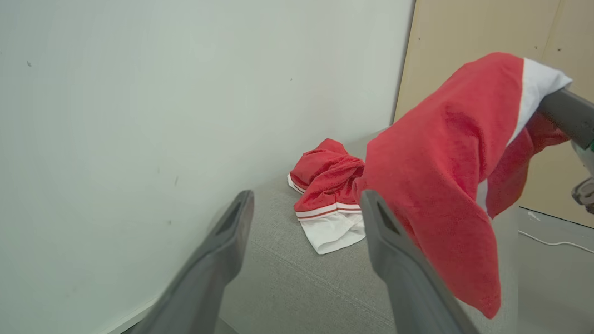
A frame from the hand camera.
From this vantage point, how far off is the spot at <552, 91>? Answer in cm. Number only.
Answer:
19.1
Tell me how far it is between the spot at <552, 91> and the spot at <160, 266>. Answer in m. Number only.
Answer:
0.719
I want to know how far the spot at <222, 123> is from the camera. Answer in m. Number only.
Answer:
0.649
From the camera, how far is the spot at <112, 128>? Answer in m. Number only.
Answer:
0.470
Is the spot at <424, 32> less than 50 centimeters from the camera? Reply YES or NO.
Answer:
NO.
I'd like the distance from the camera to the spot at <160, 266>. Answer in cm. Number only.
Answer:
60.9
